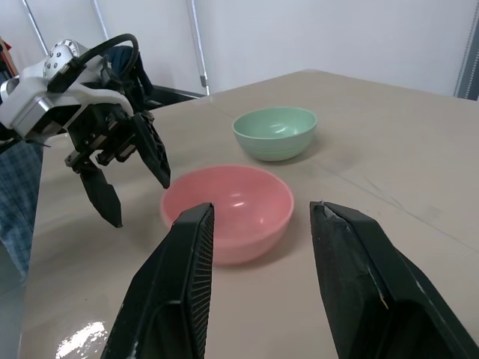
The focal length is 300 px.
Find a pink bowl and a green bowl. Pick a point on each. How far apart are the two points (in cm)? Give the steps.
Pink bowl: pixel (253, 202), depth ≈ 33.7 cm
Green bowl: pixel (287, 138), depth ≈ 39.6 cm
Gap in the image plane ≈ 9.4 cm
Depth gap = 39.6 - 33.7 = 5.9 cm
Distance = √(gap in the image plane² + depth gap²) = √(9.4² + 5.9²) = 11.1 cm
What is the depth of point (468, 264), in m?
0.255
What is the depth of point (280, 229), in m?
0.253
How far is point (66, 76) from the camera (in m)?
0.226
